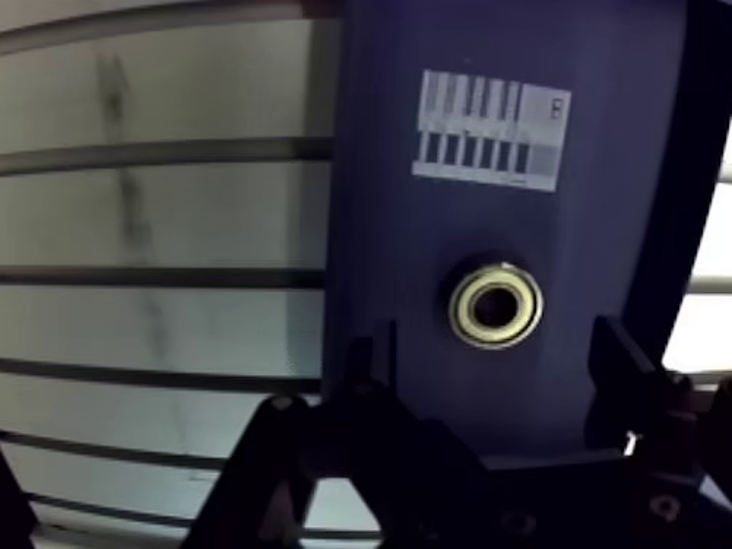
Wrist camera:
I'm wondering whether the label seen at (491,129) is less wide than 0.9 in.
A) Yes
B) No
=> B
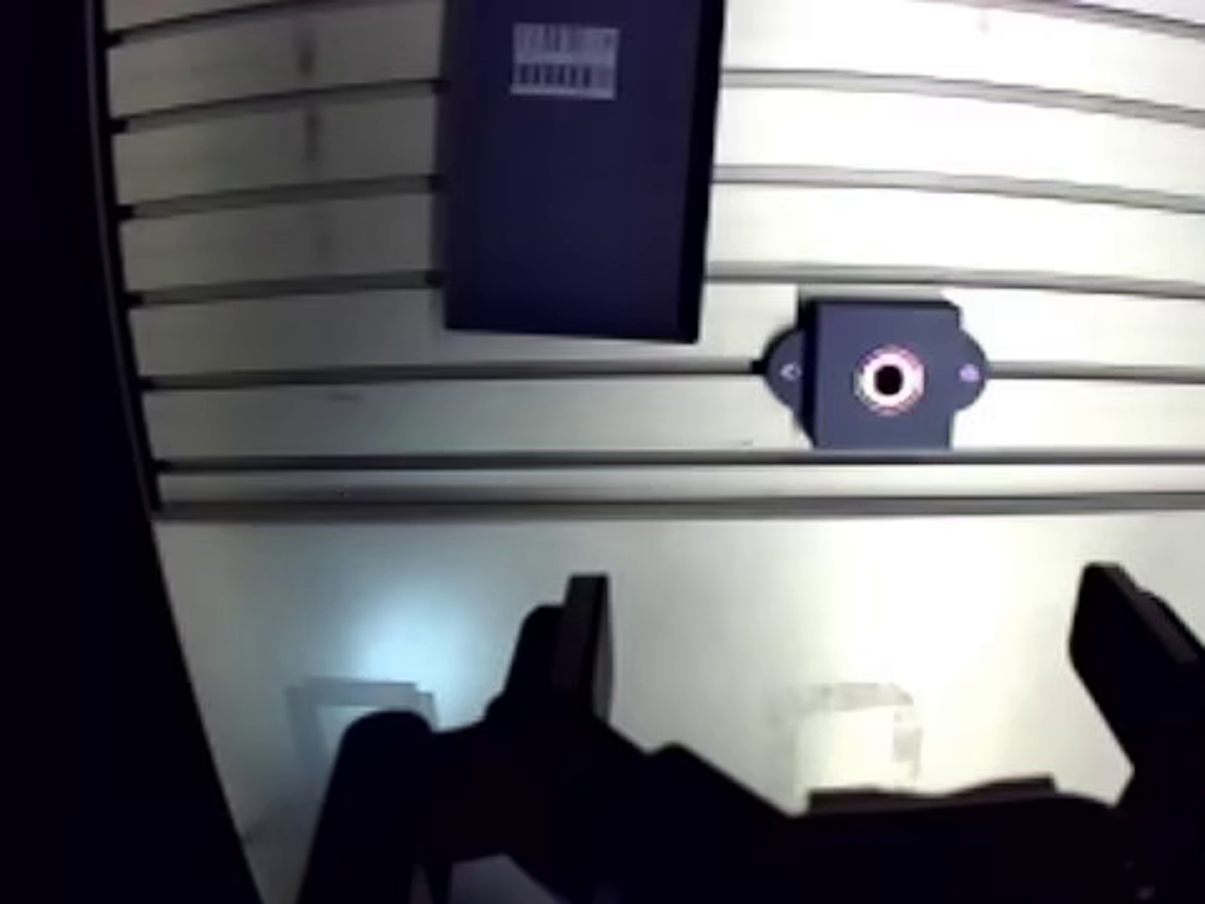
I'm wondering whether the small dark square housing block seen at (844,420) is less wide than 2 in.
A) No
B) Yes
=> A
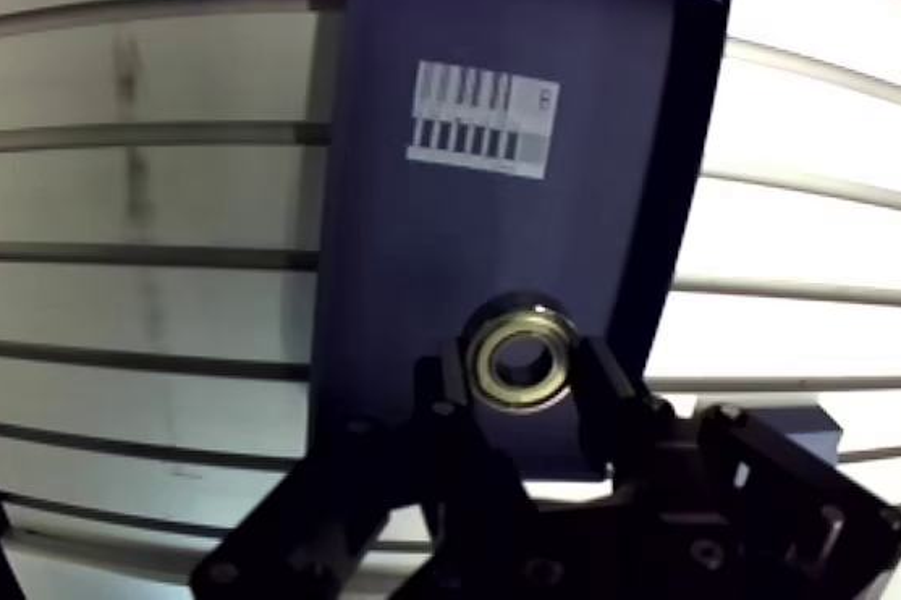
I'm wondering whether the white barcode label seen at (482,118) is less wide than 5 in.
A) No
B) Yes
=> B
